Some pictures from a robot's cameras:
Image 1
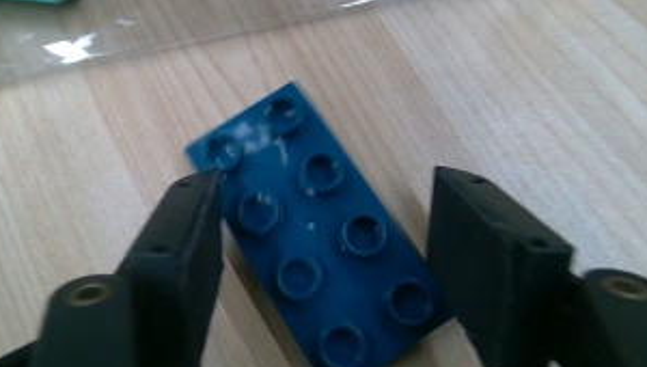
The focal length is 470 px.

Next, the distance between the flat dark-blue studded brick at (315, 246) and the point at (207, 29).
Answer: around 6.7 cm
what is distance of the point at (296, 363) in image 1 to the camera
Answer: around 10.6 cm
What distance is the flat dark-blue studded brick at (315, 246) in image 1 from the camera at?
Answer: around 10.6 cm
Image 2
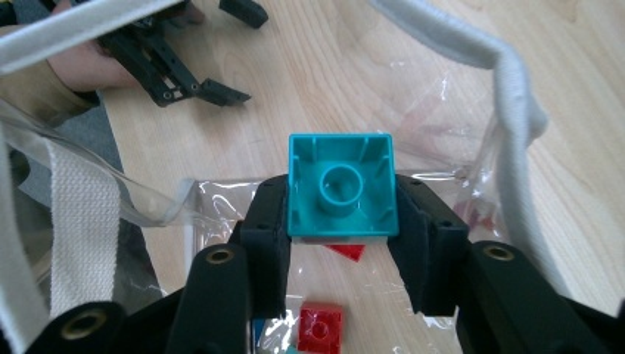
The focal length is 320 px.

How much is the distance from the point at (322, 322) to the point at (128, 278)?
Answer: around 17.1 cm
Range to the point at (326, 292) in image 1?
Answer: around 10.3 cm
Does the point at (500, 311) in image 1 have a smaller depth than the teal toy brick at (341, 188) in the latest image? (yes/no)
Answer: yes
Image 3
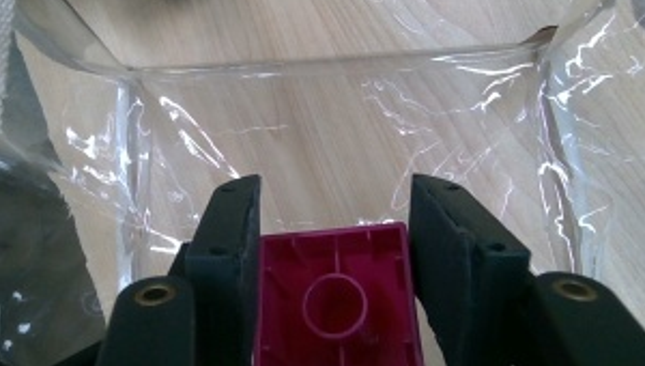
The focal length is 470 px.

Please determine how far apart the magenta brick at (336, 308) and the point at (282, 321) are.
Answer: around 1.1 cm
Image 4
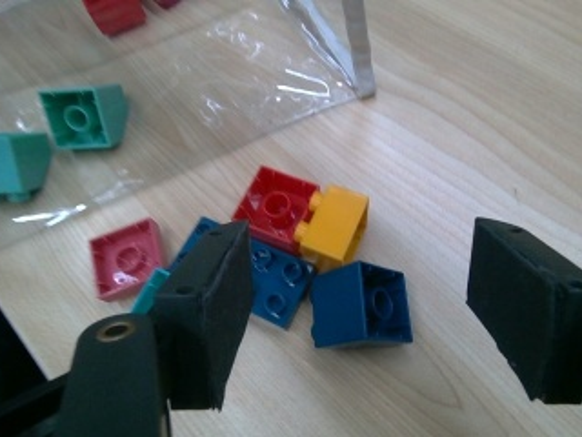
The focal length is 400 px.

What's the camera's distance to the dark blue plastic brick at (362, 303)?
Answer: around 15.6 cm
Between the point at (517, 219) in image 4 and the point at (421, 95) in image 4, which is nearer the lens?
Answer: the point at (517, 219) in image 4
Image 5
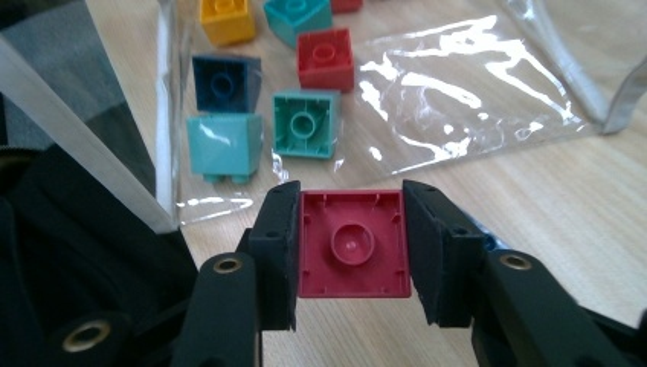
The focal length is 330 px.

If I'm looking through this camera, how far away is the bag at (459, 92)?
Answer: around 19.4 cm
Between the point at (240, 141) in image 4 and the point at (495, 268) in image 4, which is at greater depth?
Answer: the point at (240, 141) in image 4
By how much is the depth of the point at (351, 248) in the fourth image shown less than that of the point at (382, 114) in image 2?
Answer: 9.8 cm
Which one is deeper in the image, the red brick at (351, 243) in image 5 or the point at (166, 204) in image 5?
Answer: the point at (166, 204) in image 5
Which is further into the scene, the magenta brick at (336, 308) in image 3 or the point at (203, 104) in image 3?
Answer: the point at (203, 104) in image 3
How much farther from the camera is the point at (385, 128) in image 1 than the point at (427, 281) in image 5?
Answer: 4.1 cm
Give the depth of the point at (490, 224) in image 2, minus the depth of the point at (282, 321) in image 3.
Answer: 15.6 cm
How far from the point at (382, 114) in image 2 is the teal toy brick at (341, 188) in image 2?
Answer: around 19.6 cm
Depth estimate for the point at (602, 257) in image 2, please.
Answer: around 24.1 cm
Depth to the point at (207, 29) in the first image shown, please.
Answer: around 12.5 cm
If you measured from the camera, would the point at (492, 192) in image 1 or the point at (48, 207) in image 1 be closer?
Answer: the point at (492, 192) in image 1
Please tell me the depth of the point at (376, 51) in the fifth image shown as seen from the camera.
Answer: around 21.6 cm
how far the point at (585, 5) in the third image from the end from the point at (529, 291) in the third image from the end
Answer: around 25.5 cm
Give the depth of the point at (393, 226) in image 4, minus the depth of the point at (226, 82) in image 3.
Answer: -6.9 cm
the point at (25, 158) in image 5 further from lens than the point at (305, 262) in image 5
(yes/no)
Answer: yes
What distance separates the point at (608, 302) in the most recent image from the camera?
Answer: around 13.9 cm
